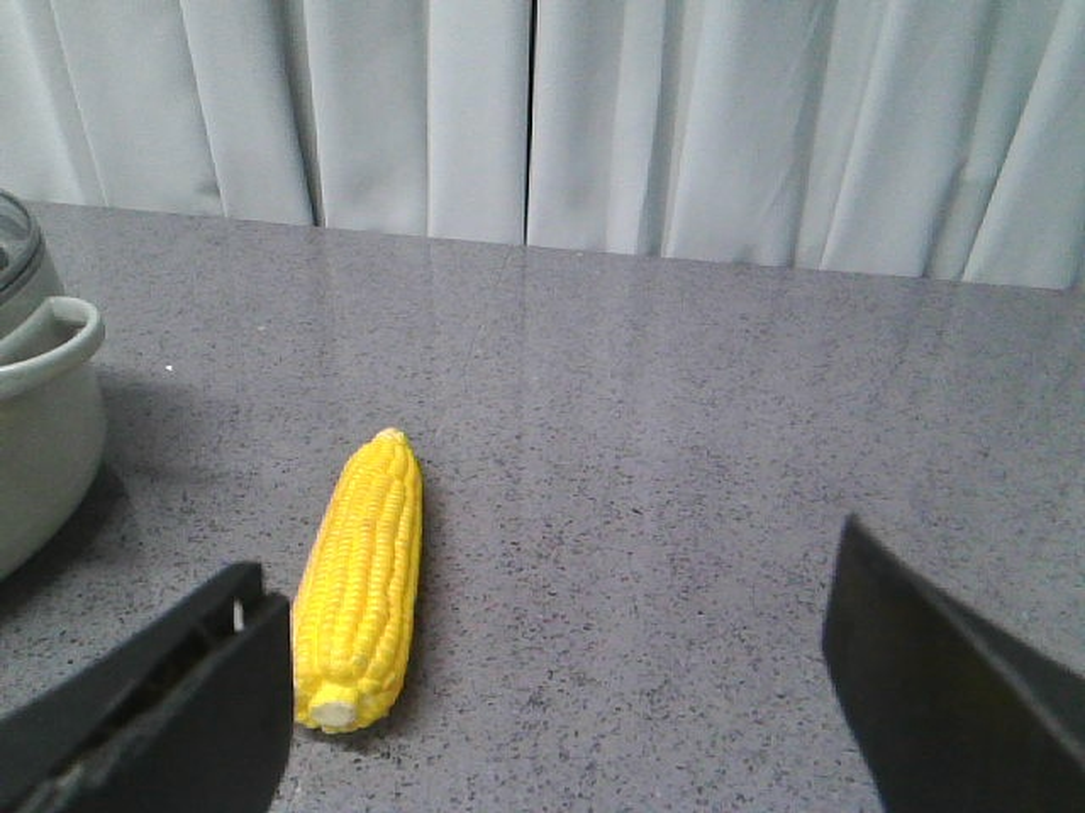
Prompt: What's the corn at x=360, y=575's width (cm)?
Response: Something like 5cm.

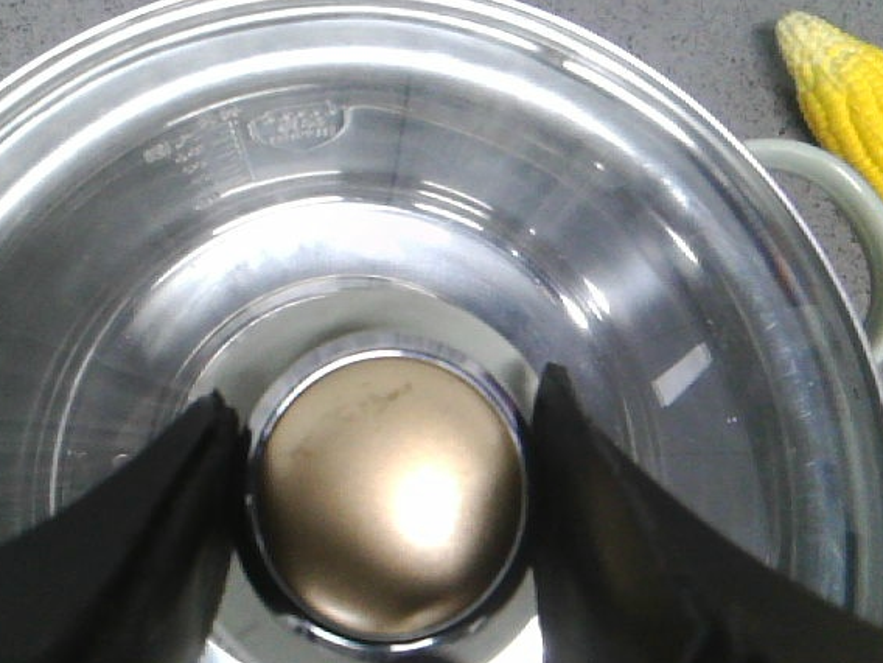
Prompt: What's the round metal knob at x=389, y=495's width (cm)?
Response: Something like 4cm.

